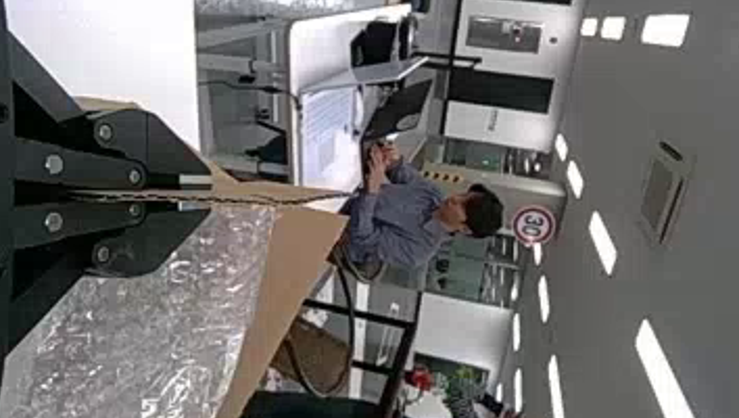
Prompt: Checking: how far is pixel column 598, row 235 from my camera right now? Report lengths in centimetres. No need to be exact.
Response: Roughly 546 cm.

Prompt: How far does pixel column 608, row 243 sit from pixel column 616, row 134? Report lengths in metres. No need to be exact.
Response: 1.39 m or so.

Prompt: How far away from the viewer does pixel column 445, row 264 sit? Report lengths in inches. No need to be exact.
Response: Approximately 409 in.

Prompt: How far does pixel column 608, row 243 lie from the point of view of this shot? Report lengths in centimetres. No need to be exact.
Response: It's roughly 506 cm from the lens.

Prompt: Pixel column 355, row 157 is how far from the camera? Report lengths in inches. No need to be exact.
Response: 62 in or so.

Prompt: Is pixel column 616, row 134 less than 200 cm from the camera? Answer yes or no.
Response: no

